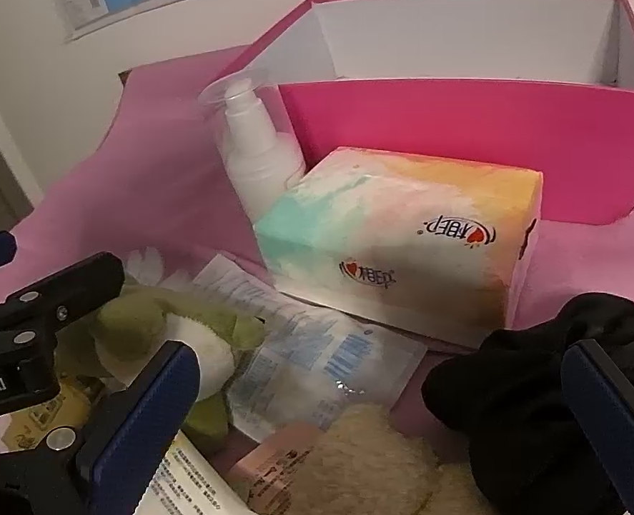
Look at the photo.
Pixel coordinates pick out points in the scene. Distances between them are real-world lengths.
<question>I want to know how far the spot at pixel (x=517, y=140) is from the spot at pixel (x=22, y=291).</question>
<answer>8.9 inches</answer>
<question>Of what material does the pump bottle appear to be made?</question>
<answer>White plastic</answer>
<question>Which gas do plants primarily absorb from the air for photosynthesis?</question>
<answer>Carbon dioxide</answer>
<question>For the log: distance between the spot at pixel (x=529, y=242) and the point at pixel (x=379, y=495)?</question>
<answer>5.4 inches</answer>
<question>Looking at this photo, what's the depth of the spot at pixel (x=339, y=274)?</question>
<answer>8.0 inches</answer>
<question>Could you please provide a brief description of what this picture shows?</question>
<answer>A gripper is positioned over an assortment of household items, including plush objects, a pump bottle, packages and a black cloth-like item, lying on pink material in front of a pink box with a white interior.</answer>
